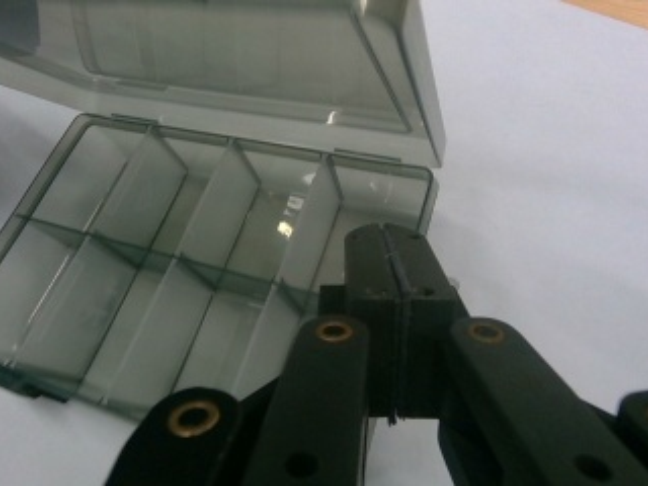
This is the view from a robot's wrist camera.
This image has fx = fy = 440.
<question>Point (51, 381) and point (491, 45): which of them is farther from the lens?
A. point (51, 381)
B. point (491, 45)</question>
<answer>B.</answer>
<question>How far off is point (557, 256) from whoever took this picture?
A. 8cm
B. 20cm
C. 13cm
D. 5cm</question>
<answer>B.</answer>
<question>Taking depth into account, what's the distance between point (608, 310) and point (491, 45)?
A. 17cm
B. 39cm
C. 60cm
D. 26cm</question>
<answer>A.</answer>
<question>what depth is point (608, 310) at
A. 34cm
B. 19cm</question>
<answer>B.</answer>
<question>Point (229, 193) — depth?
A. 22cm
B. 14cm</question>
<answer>A.</answer>
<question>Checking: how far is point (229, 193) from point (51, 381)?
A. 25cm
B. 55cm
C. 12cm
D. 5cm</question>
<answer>C.</answer>
